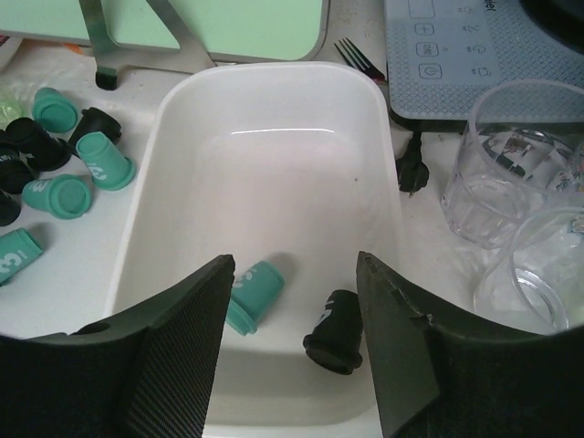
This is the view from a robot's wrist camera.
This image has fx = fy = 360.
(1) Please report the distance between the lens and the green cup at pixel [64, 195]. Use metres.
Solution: 0.28
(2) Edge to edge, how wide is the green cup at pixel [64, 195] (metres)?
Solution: 0.03
